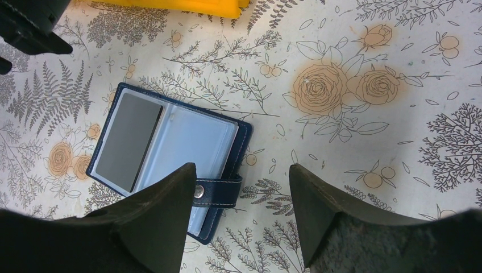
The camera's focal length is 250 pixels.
> Check the distance from my fingertips to the card holder near <218, 198>. Answer in inches.
1.8
